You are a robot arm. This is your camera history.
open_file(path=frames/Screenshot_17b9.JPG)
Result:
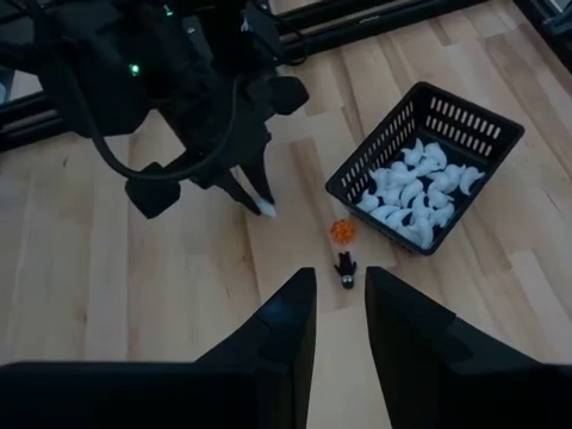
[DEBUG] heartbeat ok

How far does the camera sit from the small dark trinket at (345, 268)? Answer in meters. around 0.362 m
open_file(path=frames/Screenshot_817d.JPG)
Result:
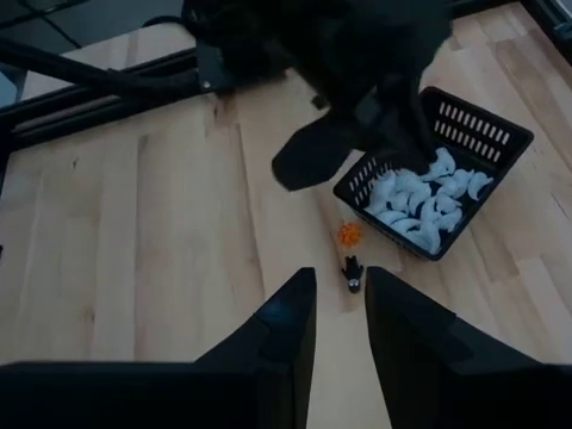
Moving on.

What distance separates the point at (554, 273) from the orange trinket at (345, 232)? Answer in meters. around 0.188 m
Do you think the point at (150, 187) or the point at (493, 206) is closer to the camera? the point at (493, 206)
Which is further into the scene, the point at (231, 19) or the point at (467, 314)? the point at (231, 19)
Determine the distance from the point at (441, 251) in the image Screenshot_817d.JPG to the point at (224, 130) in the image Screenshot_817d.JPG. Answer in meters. around 0.304 m
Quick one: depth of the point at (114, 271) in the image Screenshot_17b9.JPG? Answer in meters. around 0.423 m
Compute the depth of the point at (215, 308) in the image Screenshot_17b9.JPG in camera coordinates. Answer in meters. around 0.380 m
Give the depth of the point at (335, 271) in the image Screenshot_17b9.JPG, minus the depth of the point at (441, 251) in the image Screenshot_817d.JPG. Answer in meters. 0.065 m
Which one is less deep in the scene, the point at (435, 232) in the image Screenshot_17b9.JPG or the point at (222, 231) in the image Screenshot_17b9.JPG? the point at (435, 232) in the image Screenshot_17b9.JPG
